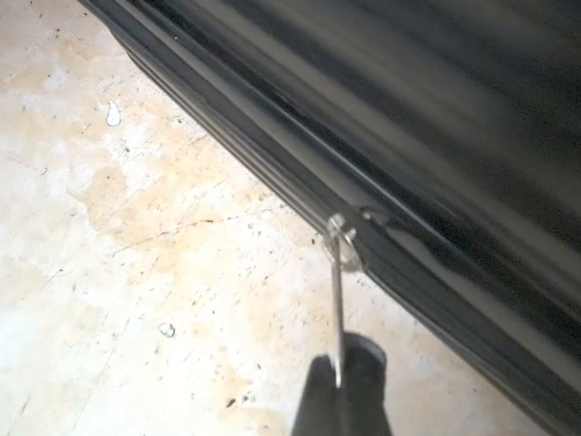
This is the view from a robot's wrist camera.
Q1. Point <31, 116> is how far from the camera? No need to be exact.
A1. The distance from the camera to point <31, 116> is 29cm.

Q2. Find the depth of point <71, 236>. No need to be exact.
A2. The distance from the camera to point <71, 236> comes out to 26cm.

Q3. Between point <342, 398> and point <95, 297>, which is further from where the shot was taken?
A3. In this photo, of point <95, 297> and point <342, 398>, the more distant one is point <95, 297>.

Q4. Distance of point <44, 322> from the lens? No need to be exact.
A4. Looking through the camera, point <44, 322> is about 24cm away.

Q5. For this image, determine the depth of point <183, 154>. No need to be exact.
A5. In this image, the depth of point <183, 154> is roughly 27cm.

